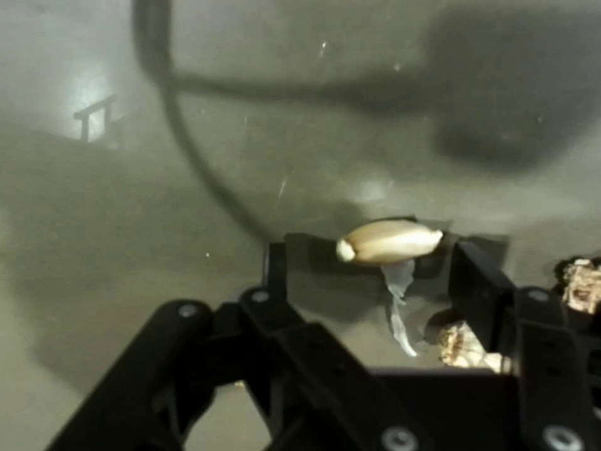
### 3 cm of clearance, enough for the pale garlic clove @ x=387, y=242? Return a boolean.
True

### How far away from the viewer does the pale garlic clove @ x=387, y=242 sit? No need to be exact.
16 cm.

